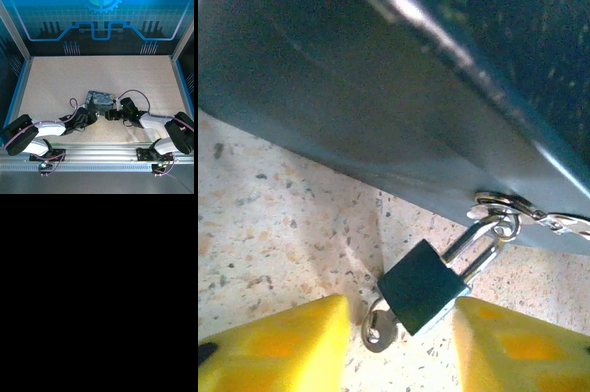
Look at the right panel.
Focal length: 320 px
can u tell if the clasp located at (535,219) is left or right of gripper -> Right
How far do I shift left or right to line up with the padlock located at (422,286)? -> Right: 7 mm
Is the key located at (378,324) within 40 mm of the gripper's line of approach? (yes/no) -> Yes
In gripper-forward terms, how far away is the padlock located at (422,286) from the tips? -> Around 8 mm
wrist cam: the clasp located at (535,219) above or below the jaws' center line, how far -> Up: 28 mm
